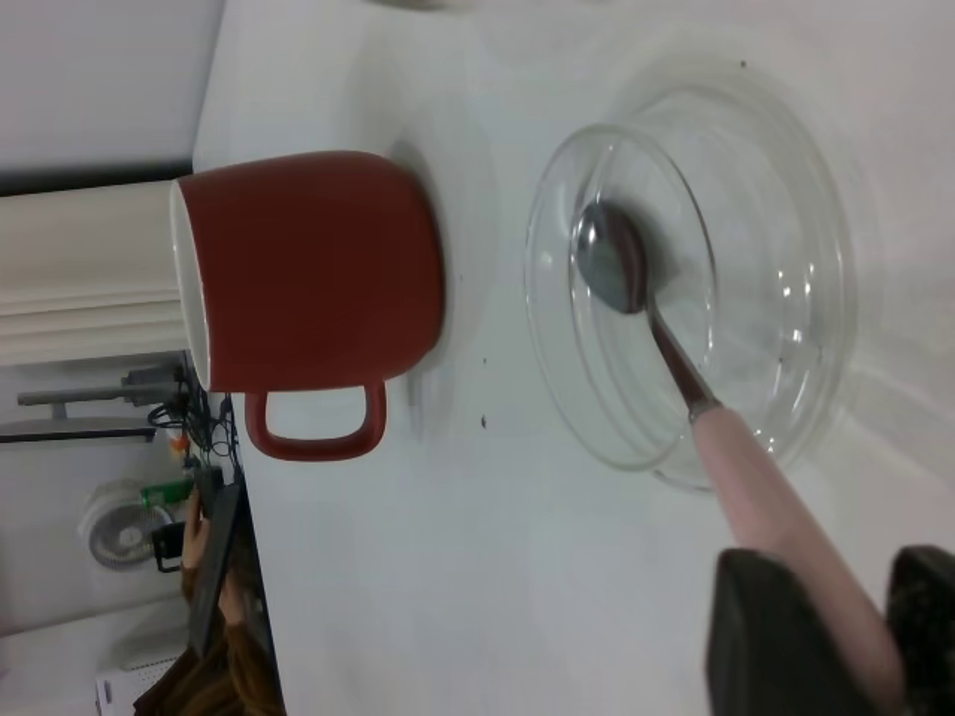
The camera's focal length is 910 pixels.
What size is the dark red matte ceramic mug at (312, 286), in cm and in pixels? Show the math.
Real size ≈ 12.4 cm
Edge pixels: (293, 155), (337, 458)
Apparent size = √((337 - 293)² + (458 - 155)²) = 306 px
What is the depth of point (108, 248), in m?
0.92
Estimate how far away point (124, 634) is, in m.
2.92
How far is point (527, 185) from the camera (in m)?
0.27
